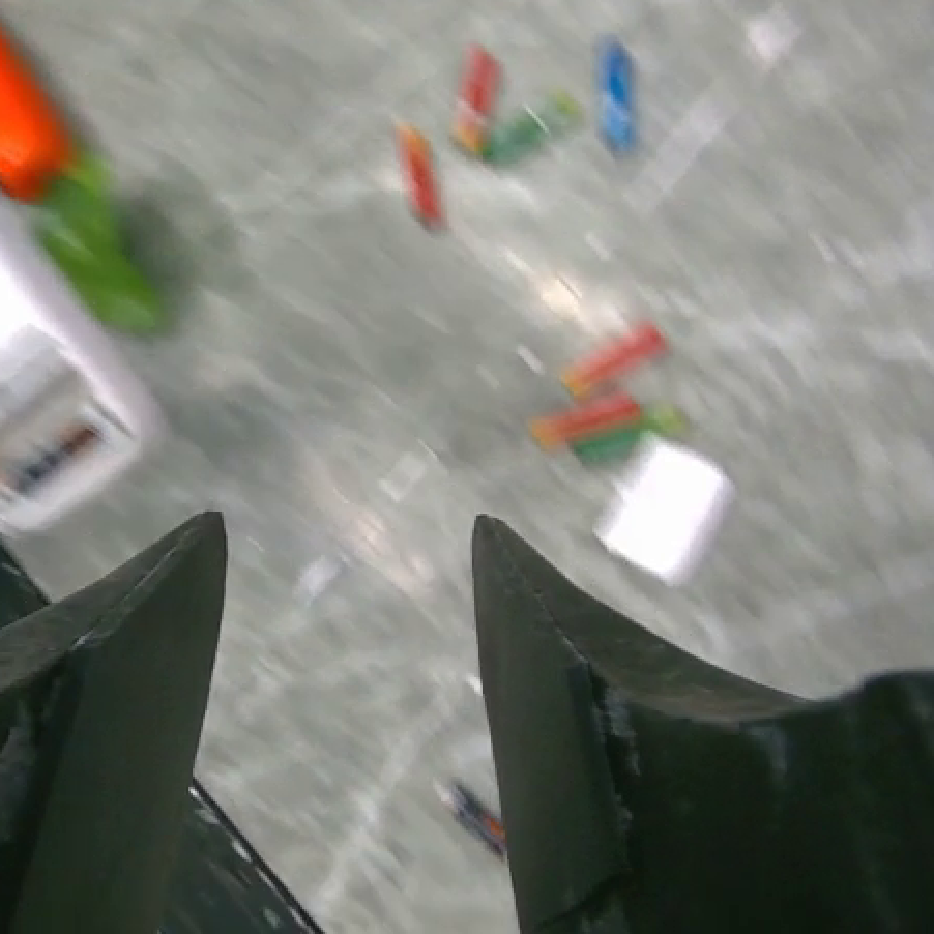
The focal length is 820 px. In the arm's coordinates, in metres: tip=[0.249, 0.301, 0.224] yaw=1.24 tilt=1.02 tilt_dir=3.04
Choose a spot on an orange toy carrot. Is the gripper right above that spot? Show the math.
Orange toy carrot: pixel (19, 135)
Going straight down, the gripper lands at: (539, 523)
Error right in the picture: about -0.248 m
Error up in the picture: about 0.194 m
Picture right, in the arm's axes = (cos(yaw), sin(yaw)) = (cos(1.24), sin(1.24)) = (0.325, 0.946)
Picture up, in the arm's axes = (-sin(yaw), cos(yaw)) = (-0.946, 0.325)
Move = error right * picture right + error up * picture up = -0.248 * (0.325, 0.946) + 0.194 * (-0.946, 0.325) = (-0.264, -0.172) m
Goal = tip + move = (0.249, 0.301) + (-0.264, -0.172) = (-0.015, 0.129) m
Length of the move = sqrt((-0.264)^2 + (-0.172)^2) = 0.315 m
Lined up (within 0.02 m)? 0.315 >= 0.02, so no
